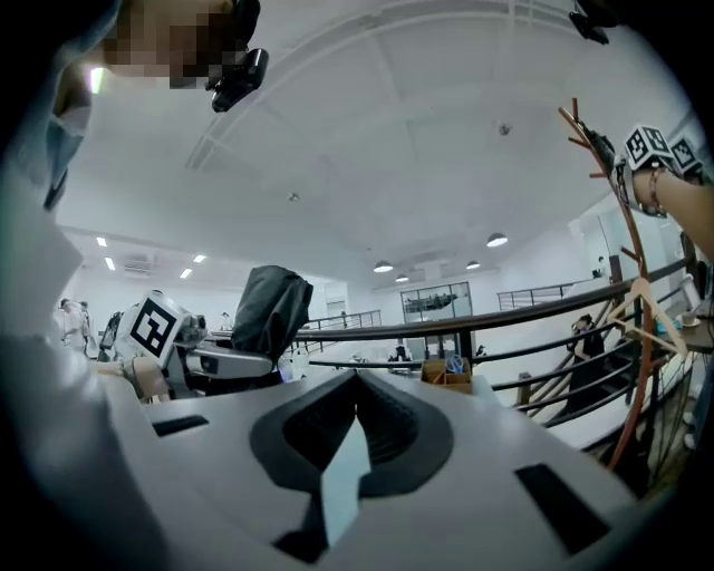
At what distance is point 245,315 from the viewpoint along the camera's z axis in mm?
189

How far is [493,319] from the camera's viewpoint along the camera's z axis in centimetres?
74.3

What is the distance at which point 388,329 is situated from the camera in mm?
973

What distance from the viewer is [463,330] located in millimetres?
796

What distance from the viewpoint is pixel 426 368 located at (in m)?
0.672

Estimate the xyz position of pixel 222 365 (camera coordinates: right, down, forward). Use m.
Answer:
(-0.150, 0.089, 0.145)

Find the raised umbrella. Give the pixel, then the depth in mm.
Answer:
(272, 312), 192 mm

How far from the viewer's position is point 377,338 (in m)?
1.002

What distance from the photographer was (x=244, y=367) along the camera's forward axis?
0.157m

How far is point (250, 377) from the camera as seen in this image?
0.161 meters
